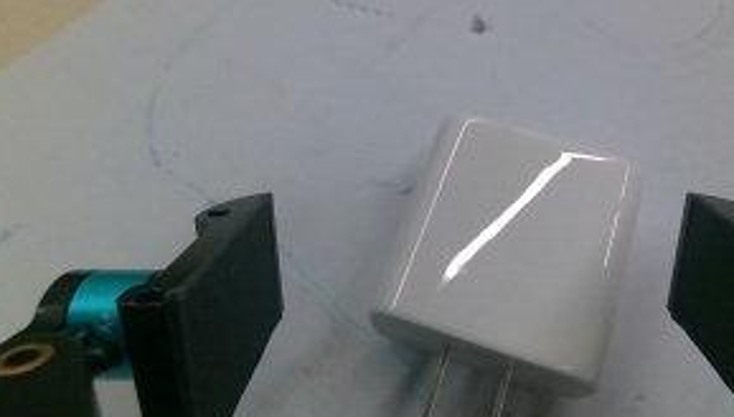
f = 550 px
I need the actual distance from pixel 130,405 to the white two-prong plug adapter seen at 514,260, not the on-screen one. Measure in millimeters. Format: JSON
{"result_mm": 80}
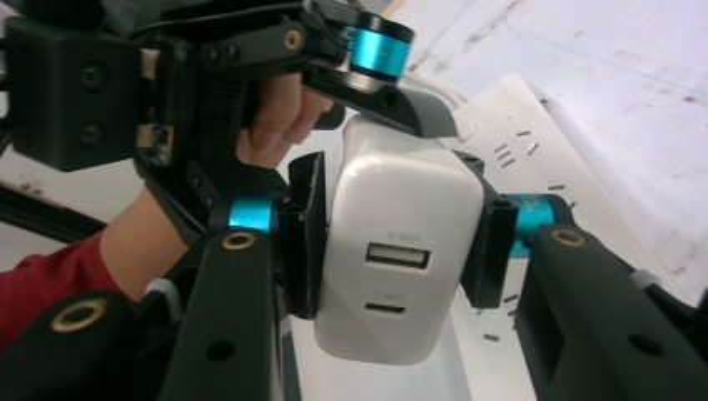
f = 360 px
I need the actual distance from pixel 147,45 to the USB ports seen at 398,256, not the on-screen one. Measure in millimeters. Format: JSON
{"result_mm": 120}
